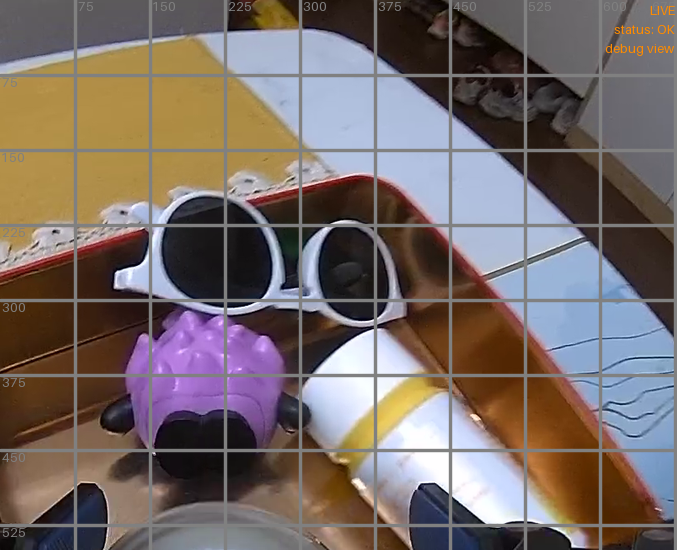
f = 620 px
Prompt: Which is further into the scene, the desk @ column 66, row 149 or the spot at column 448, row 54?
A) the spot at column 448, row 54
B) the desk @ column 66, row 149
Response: A

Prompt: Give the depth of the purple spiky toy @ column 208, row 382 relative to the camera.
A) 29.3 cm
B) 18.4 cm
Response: B

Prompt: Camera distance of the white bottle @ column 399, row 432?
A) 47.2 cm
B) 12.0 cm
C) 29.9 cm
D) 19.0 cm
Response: D

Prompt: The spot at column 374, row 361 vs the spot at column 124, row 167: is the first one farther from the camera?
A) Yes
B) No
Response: B

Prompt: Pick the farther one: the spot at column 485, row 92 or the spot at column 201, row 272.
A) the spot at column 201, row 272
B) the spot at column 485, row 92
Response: B

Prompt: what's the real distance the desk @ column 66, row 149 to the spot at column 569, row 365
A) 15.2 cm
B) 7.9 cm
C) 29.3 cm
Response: C

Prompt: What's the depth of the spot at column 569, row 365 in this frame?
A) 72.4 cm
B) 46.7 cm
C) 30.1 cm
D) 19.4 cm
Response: C

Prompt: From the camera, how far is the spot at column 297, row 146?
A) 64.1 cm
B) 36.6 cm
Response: B

